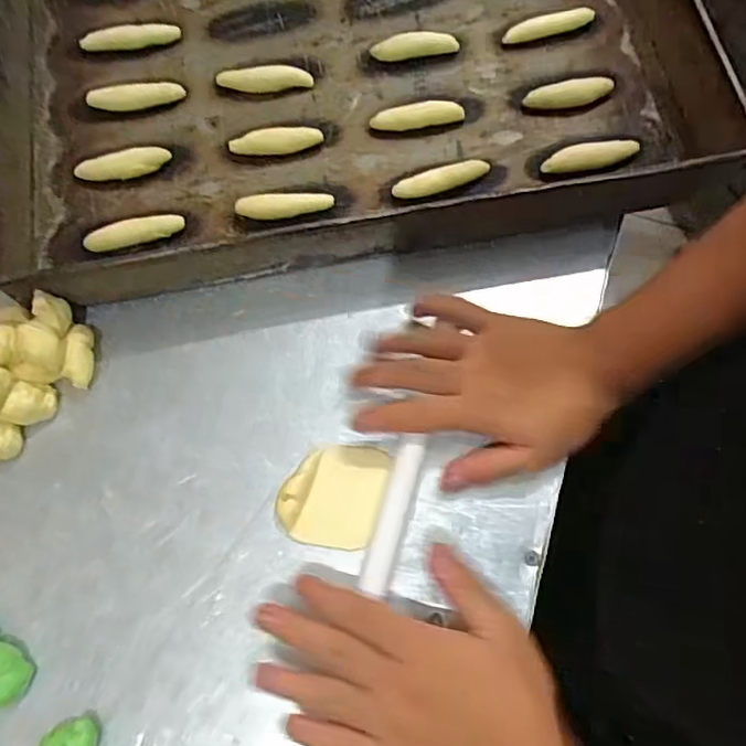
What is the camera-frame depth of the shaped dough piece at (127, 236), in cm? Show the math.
Opposite edges: (82, 244), (185, 220)
Actual size across the line of sight ≈ 7.6 cm
Size in the image = √((185 − 82)² + (244 − 220)²) = 106 px
Focal length ≈ 650 px
Depth = focal length × actual size / size in the image = 650 × 7.6 / 106 = 46.6 cm
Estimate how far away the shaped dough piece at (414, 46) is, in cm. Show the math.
Opposite edges: (369, 52), (457, 40)
Actual size across the line of sight ≈ 7.0 cm
Size in the image = √((457 − 369)² + (52 − 40)²) = 89 px
Depth = focal length × actual size / size in the image = 650 × 7.0 / 89 = 51.1 cm
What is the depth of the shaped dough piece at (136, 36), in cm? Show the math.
Opposite edges: (78, 42), (182, 33)
Actual size across the line of sight ≈ 8.4 cm
Size in the image = √((182 − 78)² + (42 − 33)²) = 104 px
Depth = focal length × actual size / size in the image = 650 × 8.4 / 104 = 52.5 cm
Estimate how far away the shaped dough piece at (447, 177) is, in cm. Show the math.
Opposite edges: (391, 193), (490, 165)
Actual size across the line of sight ≈ 7.6 cm
Size in the image = √((490 − 391)² + (193 − 165)²) = 103 px
Depth = focal length × actual size / size in the image = 650 × 7.6 / 103 = 48.0 cm
